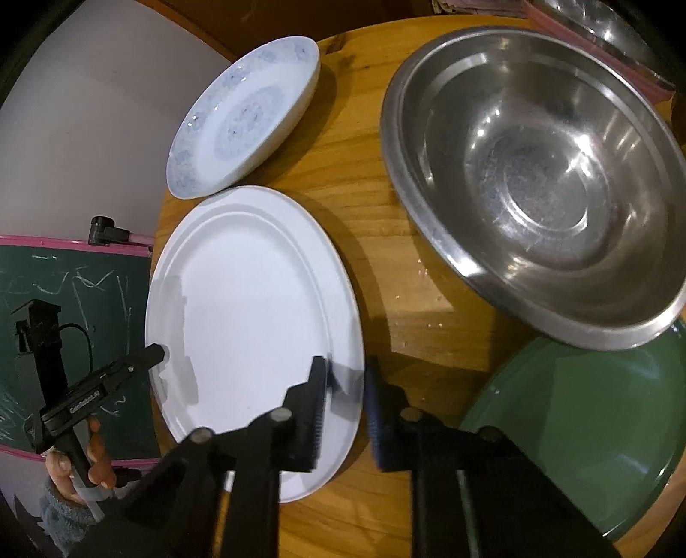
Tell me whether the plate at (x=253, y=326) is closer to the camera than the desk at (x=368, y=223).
No.
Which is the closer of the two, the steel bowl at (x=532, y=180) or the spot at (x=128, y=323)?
The steel bowl at (x=532, y=180) is nearer the lens.
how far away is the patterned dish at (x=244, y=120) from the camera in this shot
Around 19 centimetres.
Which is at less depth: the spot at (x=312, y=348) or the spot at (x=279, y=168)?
the spot at (x=312, y=348)
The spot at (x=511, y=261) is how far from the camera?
Maybe 10 centimetres.
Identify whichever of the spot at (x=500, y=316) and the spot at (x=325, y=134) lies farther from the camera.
The spot at (x=325, y=134) is the farther one.
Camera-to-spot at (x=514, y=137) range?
Maybe 10 centimetres.
